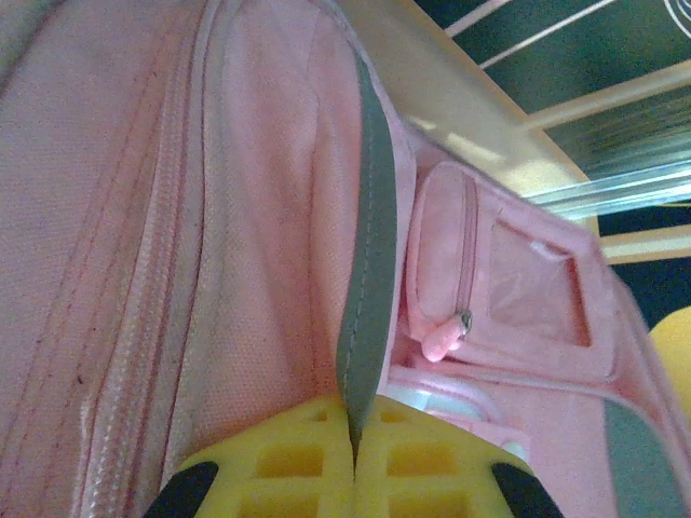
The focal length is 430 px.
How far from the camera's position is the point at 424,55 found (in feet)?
1.118

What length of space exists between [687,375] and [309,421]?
0.667 metres

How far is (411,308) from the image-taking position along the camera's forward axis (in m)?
0.218

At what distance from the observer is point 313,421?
78 mm

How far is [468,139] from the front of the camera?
48.3 cm

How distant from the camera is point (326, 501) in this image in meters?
0.056

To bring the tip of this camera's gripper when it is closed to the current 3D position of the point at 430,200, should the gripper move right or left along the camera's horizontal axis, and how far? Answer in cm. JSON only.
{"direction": "right", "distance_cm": 4.6}

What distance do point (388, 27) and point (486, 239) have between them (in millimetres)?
175

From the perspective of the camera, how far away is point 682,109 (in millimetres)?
425

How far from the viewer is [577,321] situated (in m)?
0.282

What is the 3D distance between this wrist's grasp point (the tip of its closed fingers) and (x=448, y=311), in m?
0.143

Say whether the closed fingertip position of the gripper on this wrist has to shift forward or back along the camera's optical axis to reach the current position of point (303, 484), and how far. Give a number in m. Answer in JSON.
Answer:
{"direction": "back", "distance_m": 0.034}

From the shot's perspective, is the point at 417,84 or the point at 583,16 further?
the point at 417,84

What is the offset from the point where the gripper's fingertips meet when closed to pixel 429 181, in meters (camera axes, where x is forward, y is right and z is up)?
(0.142, 0.046, 0.078)

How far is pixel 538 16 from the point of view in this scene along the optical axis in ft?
0.990

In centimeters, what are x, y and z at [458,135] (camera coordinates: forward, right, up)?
(47.3, 12.7, 14.0)

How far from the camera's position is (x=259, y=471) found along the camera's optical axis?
0.221 ft

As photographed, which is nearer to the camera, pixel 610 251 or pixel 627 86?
pixel 627 86

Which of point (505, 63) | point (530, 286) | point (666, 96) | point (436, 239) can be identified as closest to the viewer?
point (436, 239)

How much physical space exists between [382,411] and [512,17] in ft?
1.053

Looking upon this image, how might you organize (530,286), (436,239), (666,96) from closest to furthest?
(436,239) → (530,286) → (666,96)

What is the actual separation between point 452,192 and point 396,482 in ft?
0.670

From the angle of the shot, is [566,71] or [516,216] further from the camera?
[566,71]

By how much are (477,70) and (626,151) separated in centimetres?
28.6

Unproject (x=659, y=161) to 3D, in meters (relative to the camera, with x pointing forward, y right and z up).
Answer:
(0.551, 0.412, 0.131)

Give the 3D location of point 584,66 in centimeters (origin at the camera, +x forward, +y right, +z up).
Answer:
(35.7, 20.4, 16.5)

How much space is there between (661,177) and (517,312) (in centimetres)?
46.8
